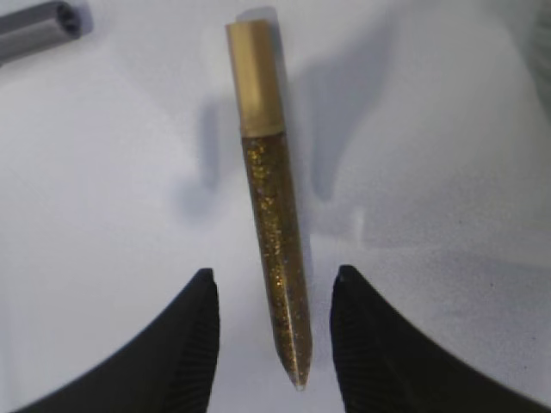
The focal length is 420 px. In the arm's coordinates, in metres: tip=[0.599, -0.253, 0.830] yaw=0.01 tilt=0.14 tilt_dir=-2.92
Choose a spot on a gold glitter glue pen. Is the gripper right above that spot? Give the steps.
Gold glitter glue pen: at (268, 215)
Where the gripper would land: (280, 238)
Gap right in the image: about -0.005 m
Gap up in the image: about 0.008 m
Image right, in the arm's axes = (cos(yaw), sin(yaw)) = (cos(0.01), sin(0.01)) = (1.000, 0.010)
Image up, in the arm's axes = (-sin(yaw), cos(yaw)) = (-0.010, 1.000)
Move = gap right * image right + gap up * image up = -0.005 * (1.000, 0.010) + 0.008 * (-0.010, 1.000) = (-0.005, 0.008) m
Goal = tip + move = (0.599, -0.253) + (-0.005, 0.008) = (0.594, -0.245) m
Distance to move = sqrt((-0.005)^2 + 0.008^2) = 0.009 m
Lined up (within 0.02 m)? 0.009 < 0.02, so yes
